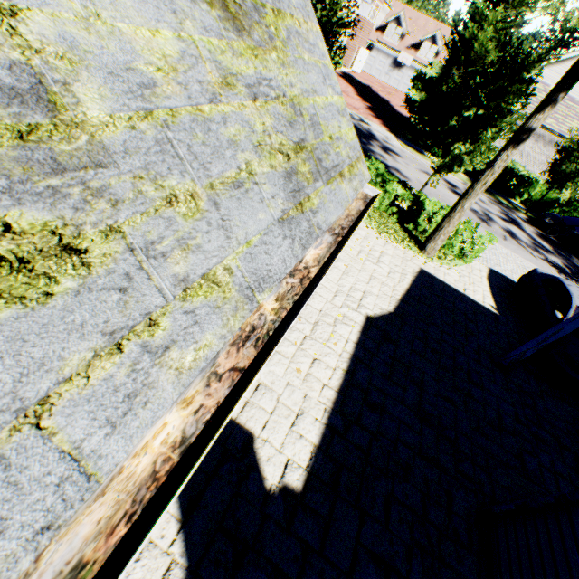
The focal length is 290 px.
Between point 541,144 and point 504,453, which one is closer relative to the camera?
point 504,453

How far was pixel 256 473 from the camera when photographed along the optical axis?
4.05m

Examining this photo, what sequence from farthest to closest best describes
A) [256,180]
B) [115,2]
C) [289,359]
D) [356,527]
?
1. [289,359]
2. [356,527]
3. [256,180]
4. [115,2]

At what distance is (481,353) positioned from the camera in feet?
26.0

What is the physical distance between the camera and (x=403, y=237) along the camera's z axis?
36.3 feet

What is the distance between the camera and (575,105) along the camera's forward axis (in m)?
23.2

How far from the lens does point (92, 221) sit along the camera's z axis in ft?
3.03

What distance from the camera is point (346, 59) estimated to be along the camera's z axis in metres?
32.6

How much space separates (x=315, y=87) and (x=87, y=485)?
307 centimetres

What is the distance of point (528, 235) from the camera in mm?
18094

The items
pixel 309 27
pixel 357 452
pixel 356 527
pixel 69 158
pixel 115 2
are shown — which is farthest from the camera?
pixel 357 452

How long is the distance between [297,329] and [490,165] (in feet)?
26.7

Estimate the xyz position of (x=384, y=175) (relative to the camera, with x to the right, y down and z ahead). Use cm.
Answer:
(369, -443, 1130)

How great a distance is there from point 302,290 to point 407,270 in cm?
849

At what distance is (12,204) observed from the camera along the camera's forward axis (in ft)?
2.53

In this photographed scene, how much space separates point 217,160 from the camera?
1.43m

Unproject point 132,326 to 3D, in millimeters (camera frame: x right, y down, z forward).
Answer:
(-523, 122, 965)

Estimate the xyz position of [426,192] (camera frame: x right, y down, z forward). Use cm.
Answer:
(780, -553, 1647)

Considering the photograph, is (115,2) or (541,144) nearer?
(115,2)

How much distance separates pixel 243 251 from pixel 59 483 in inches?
41.7

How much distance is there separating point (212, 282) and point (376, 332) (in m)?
6.27

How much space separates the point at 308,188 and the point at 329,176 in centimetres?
46

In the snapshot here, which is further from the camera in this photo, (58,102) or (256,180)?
(256,180)
